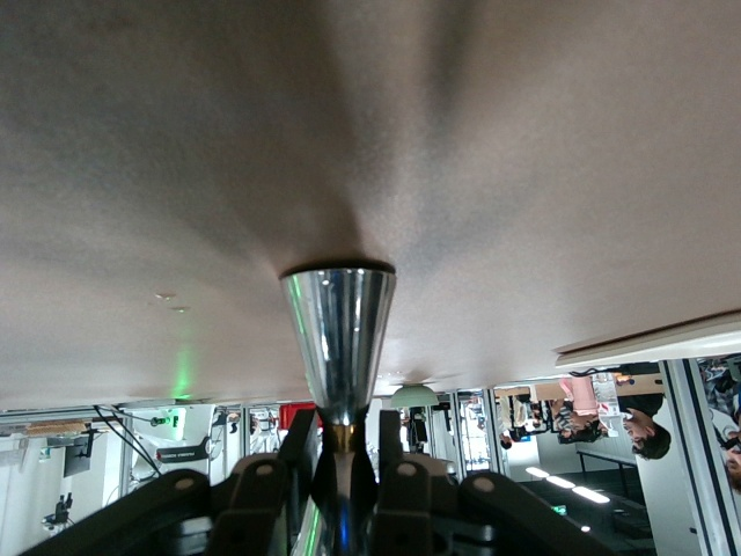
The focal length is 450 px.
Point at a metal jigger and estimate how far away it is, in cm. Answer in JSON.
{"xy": [340, 306], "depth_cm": 14.1}
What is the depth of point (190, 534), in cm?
10.7
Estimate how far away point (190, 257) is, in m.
0.131
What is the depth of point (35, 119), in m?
0.068
